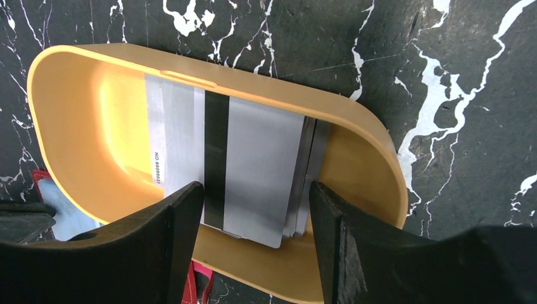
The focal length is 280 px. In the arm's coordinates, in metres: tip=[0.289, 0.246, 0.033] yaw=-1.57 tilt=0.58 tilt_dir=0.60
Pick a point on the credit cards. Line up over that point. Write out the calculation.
Credit cards: at (246, 171)
Where the gripper would land: (254, 187)
Gap right in the picture ~ -0.001 m
Gap up in the picture ~ 0.013 m
Picture right, in the arm's axes = (cos(yaw), sin(yaw)) = (cos(-1.57), sin(-1.57)) = (0.001, -1.000)
Picture up, in the arm's axes = (-sin(yaw), cos(yaw)) = (1.000, 0.001)
Move = gap right * picture right + gap up * picture up = -0.001 * (0.001, -1.000) + 0.013 * (1.000, 0.001) = (0.013, 0.001) m
Goal = tip + move = (0.289, 0.246) + (0.013, 0.001) = (0.302, 0.247) m
Length of the move = sqrt(0.013**2 + 0.001**2) = 0.013 m
Lined up already (within 0.02 m)? 0.013 < 0.02, so yes
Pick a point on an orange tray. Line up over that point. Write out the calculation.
Orange tray: at (75, 126)
Where the gripper would land: (254, 187)
Gap right in the picture ~ -0.116 m
Gap up in the picture ~ 0.025 m
Picture right, in the arm's axes = (cos(yaw), sin(yaw)) = (cos(-1.57), sin(-1.57)) = (0.001, -1.000)
Picture up, in the arm's axes = (-sin(yaw), cos(yaw)) = (1.000, 0.001)
Move = gap right * picture right + gap up * picture up = -0.116 * (0.001, -1.000) + 0.025 * (1.000, 0.001) = (0.025, 0.116) m
Goal = tip + move = (0.289, 0.246) + (0.025, 0.116) = (0.314, 0.362) m
Length of the move = sqrt(0.025**2 + 0.116**2) = 0.119 m
Lined up already (within 0.02 m)? 0.119 >= 0.02, so no
